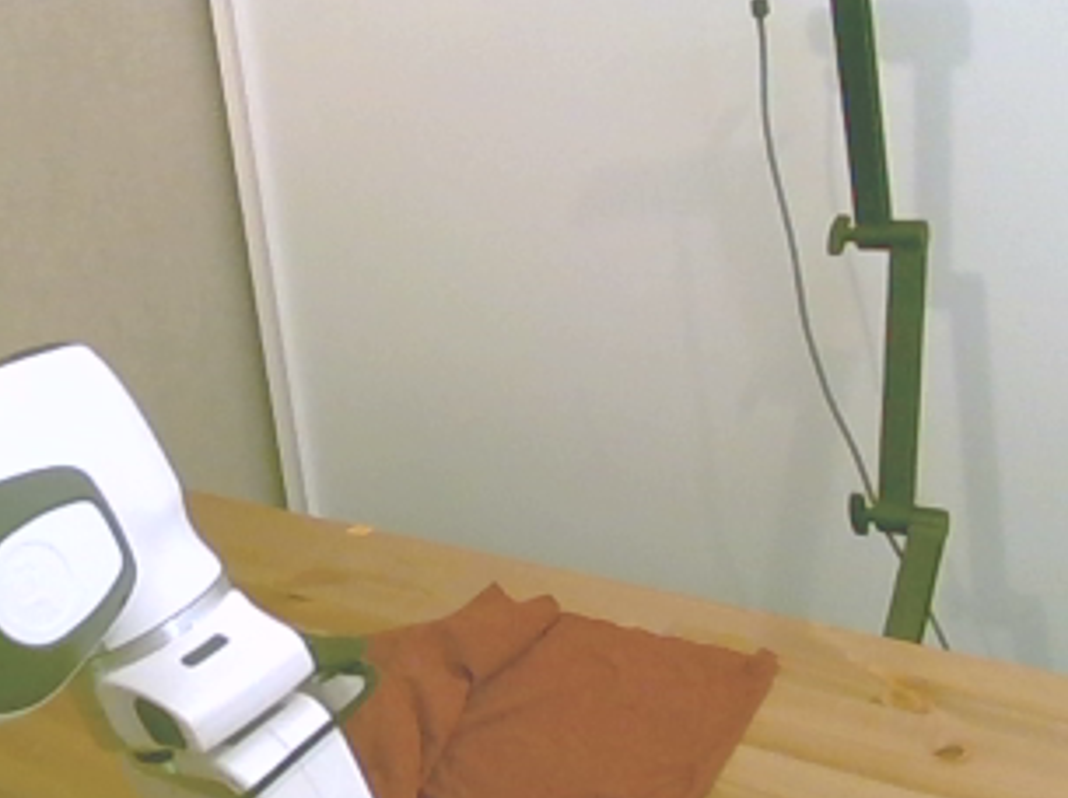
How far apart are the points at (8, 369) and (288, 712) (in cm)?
18.4
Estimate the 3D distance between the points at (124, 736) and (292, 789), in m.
0.086
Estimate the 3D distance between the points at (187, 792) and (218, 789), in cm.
3.7
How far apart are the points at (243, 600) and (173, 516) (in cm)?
5.0
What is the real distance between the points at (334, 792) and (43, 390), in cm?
20.3
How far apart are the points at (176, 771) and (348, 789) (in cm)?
11.8
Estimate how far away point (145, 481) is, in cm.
59.1
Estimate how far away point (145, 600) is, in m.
0.583
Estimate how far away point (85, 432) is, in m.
0.578
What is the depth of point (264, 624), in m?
0.587
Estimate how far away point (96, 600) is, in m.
0.533
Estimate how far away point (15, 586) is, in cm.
50.9
